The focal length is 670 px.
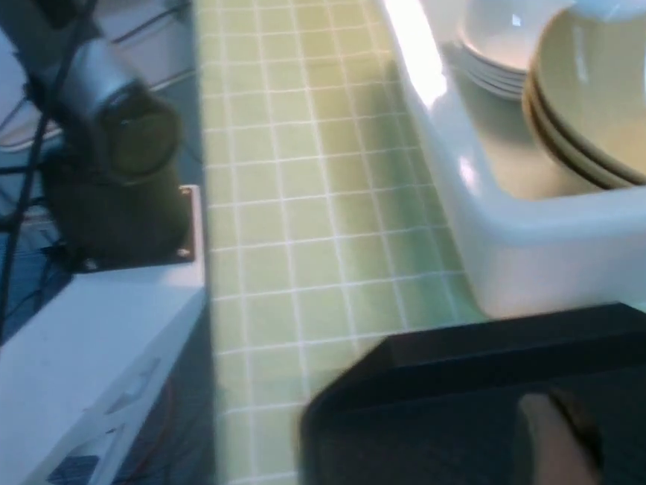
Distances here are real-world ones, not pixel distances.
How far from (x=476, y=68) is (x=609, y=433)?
0.33 metres

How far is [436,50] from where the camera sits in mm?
469

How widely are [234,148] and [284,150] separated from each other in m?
0.04

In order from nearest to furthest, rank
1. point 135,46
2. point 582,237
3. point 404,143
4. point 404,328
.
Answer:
point 582,237 → point 404,328 → point 404,143 → point 135,46

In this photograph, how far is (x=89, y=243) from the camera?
1.740 ft

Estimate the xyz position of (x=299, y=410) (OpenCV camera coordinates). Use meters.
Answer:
(-0.016, 0.113, 0.454)

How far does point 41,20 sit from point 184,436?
3.323 ft

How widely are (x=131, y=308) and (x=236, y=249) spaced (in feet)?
0.31

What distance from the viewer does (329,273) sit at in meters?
0.53

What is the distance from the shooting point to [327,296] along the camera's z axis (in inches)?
20.16

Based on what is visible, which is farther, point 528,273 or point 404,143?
point 404,143

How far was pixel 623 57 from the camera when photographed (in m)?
0.52

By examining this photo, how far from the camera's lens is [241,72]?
2.234 ft

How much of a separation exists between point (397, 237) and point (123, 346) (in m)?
0.23

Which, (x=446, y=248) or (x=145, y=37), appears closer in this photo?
(x=446, y=248)

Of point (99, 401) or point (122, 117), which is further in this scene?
point (99, 401)

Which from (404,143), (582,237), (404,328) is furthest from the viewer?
(404,143)

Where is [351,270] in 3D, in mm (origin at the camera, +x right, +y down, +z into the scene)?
(22, 22, 526)

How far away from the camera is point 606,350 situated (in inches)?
17.49

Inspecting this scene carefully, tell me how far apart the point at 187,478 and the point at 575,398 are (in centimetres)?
94.3

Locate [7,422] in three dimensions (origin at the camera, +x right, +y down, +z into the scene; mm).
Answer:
(-236, 135, 517)

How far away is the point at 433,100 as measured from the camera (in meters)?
0.44

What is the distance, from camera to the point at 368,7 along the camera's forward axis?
74.6 cm
